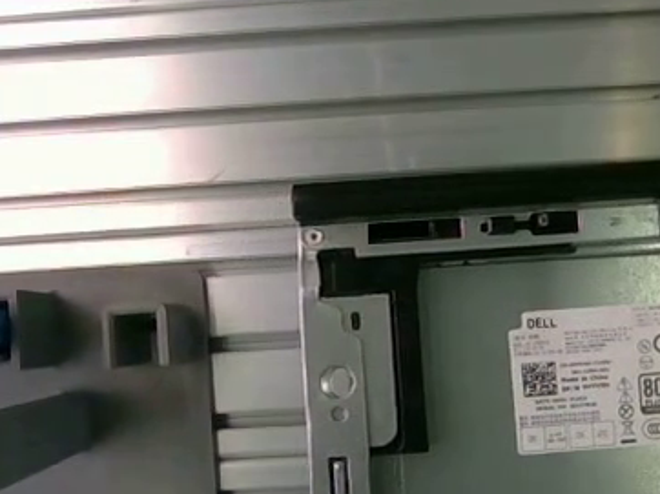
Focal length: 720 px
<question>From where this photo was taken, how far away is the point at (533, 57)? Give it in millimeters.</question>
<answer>Depth: 384 mm.</answer>
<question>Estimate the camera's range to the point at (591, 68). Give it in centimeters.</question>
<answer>Its depth is about 38.3 cm.</answer>
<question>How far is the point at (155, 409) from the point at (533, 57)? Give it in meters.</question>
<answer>roughly 0.269 m</answer>
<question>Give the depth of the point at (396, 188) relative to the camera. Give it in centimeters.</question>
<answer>Roughly 20.7 cm from the viewpoint.</answer>
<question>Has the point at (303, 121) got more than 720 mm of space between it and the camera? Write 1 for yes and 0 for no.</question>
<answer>0</answer>
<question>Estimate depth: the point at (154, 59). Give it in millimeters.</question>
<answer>I'd say 389 mm.</answer>
